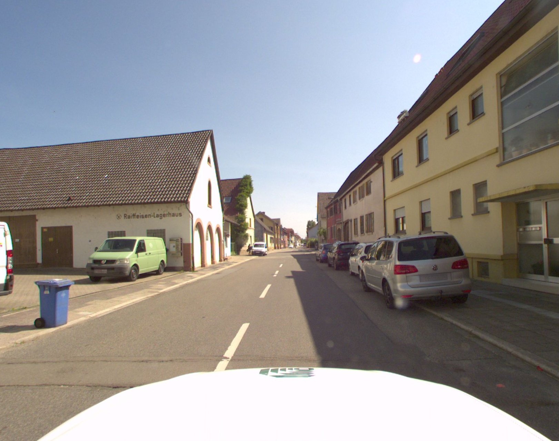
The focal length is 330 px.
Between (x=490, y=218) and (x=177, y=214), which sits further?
(x=177, y=214)

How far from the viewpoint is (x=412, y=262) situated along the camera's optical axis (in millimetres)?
6969

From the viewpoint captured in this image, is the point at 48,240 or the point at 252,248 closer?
the point at 48,240

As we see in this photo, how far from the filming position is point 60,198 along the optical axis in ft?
68.4

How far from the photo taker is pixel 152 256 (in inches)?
636

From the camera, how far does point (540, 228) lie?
8.78 m

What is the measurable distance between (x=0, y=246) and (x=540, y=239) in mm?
13831

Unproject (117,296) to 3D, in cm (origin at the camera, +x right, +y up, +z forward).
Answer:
(-510, -236, 1035)

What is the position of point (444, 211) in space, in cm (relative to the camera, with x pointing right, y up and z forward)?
(642, 30, 1308)

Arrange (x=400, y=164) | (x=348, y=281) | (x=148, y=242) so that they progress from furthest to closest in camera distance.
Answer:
(x=400, y=164) > (x=148, y=242) > (x=348, y=281)

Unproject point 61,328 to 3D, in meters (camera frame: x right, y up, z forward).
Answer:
(-4.37, -2.14, 6.59)

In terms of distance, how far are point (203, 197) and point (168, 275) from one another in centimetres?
746

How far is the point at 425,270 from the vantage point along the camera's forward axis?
692 cm

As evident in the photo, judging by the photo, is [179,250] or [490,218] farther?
[179,250]

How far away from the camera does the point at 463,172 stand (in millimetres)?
11779

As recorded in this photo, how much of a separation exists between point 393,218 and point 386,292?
12.2 meters

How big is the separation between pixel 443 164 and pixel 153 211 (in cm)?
1555

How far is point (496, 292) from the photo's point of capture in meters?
8.49

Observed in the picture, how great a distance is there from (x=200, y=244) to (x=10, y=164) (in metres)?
16.8

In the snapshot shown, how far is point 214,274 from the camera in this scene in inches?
722

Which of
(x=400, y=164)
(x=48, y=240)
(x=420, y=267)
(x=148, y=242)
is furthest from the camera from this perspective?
(x=48, y=240)

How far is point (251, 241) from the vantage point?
51.2m

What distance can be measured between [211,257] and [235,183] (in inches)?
956
